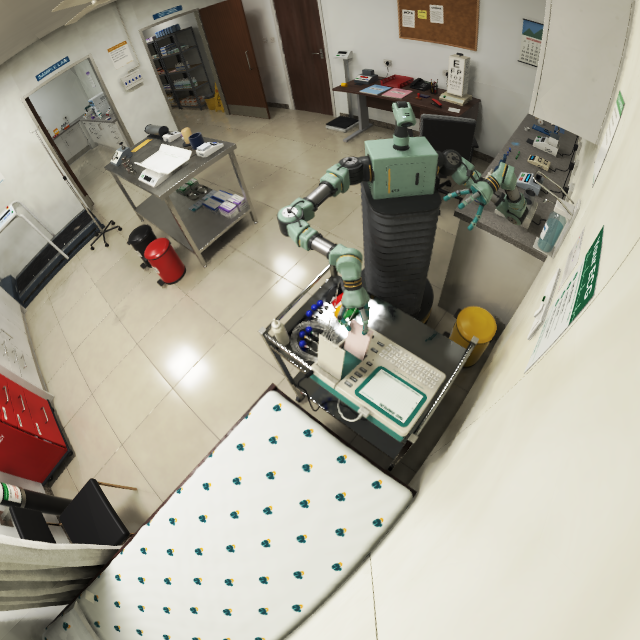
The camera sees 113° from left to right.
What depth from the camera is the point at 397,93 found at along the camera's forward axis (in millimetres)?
2745

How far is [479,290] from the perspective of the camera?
5.986 feet

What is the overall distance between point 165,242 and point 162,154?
0.759 meters

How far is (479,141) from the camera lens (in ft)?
9.971

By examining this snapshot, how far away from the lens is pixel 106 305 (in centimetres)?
272.2

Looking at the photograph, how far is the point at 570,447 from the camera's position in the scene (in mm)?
223

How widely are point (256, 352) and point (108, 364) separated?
1.369 meters

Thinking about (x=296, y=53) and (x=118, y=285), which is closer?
(x=118, y=285)

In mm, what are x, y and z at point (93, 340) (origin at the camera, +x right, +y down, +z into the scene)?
(-2104, 190, 2516)

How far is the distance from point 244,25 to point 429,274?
4131mm

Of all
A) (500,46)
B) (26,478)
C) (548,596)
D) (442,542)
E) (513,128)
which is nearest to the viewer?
(548,596)

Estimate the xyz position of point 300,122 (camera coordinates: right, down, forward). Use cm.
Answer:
(-28.6, -289.3, 416.4)

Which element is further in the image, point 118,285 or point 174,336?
point 118,285

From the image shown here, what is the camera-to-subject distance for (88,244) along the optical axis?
11.085 feet

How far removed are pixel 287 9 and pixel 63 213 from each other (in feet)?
13.891

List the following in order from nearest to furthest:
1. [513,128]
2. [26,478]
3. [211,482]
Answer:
1. [211,482]
2. [26,478]
3. [513,128]

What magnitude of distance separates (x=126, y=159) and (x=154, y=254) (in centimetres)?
103.3

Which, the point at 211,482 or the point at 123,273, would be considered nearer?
the point at 211,482

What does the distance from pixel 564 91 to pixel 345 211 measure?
2.281 m

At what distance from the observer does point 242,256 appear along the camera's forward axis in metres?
2.763

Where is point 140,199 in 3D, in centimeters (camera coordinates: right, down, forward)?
(-239.4, -160.7, 368.6)

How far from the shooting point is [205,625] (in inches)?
29.72

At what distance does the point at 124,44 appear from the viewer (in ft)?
8.977
